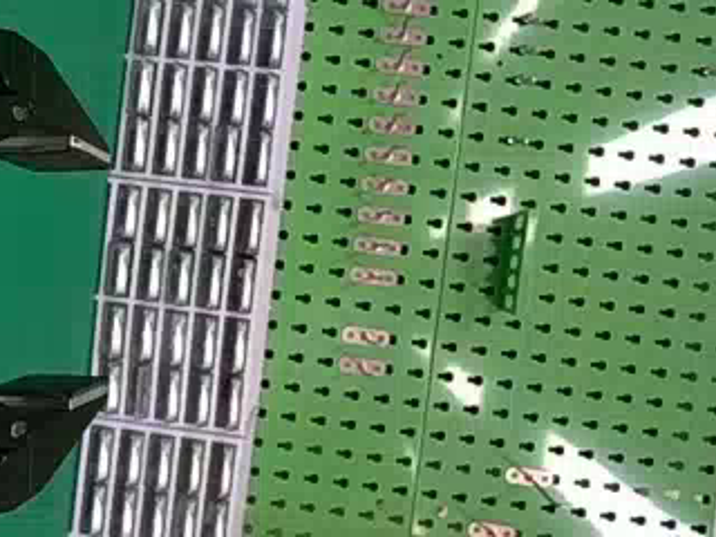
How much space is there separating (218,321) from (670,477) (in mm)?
773

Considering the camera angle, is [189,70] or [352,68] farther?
[352,68]

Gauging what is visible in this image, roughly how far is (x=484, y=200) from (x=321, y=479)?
535 millimetres

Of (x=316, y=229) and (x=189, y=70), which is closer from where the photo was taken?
(x=189, y=70)

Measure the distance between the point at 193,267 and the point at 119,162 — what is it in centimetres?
17.4

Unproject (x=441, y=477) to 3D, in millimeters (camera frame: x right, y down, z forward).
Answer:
(136, 345, 806)

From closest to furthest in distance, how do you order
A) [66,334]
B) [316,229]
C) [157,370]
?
[66,334] < [157,370] < [316,229]

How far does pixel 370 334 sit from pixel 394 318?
0.048m

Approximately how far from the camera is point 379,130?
0.800 m

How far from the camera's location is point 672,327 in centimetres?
82.8

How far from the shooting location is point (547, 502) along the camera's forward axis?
2.675 feet

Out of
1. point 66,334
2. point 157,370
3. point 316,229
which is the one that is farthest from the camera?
point 316,229

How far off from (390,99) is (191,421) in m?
0.584

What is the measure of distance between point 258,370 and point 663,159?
0.742 meters

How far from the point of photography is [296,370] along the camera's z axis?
795 mm

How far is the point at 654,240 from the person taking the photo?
2.713ft

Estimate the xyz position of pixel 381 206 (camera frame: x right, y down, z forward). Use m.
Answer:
(0.036, -0.101, 0.801)

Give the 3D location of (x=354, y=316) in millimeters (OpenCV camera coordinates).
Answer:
(-7, 79, 799)

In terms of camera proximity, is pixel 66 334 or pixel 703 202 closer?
pixel 66 334

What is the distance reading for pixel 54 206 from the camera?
0.508 meters

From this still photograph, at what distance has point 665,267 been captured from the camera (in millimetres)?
828

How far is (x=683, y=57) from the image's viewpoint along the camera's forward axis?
2.722ft

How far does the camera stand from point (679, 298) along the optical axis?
32.61 inches
